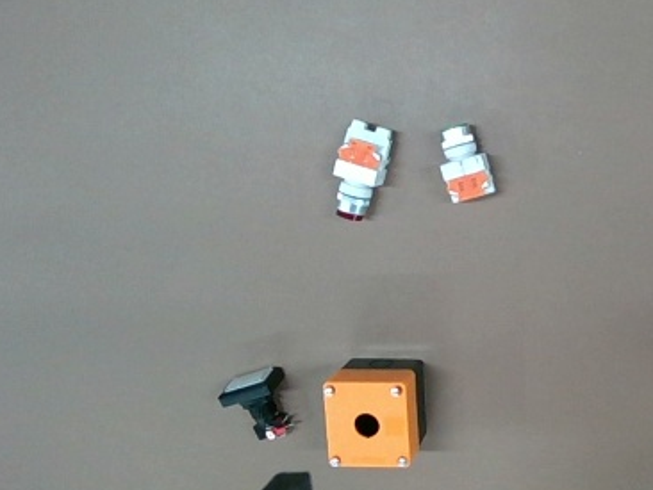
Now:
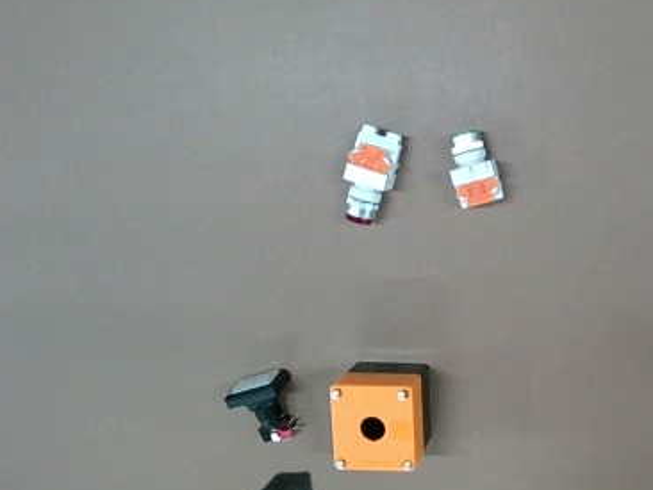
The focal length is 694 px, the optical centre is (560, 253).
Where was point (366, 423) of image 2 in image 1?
[360, 419]
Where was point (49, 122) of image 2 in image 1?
[36, 121]
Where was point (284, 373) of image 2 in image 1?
[278, 370]
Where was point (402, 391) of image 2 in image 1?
[395, 387]
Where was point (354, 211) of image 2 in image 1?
[344, 207]
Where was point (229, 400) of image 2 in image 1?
[223, 398]
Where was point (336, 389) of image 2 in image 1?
[329, 386]
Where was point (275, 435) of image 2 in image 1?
[270, 433]
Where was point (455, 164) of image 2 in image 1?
[446, 159]
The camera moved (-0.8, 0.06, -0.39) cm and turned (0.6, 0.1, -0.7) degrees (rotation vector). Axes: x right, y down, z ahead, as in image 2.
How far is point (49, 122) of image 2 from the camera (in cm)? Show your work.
Same point in image 1: (36, 121)
Lens distortion: too large to triangulate
Depth: about 62.2 cm
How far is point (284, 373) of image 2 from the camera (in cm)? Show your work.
Same point in image 1: (278, 370)
Lens distortion: small
Without the rotation = (278, 370) rotated by (-0.6, -0.1, 0.7) degrees = (275, 374)
Parallax in x = 275 - 284 = -9 px, too small to triangulate
Depth: about 65.1 cm
